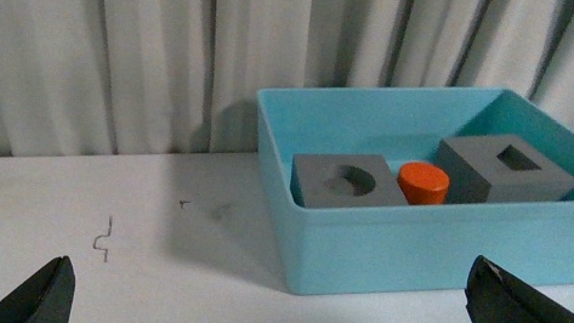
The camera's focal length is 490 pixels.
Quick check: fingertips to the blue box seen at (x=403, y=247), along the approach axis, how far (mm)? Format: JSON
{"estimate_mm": 231}
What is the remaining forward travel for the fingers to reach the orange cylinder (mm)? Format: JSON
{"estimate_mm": 311}
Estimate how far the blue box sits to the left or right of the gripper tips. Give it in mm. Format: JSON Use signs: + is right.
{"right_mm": 146}
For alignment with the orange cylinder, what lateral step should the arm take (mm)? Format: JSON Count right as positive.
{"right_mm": 192}
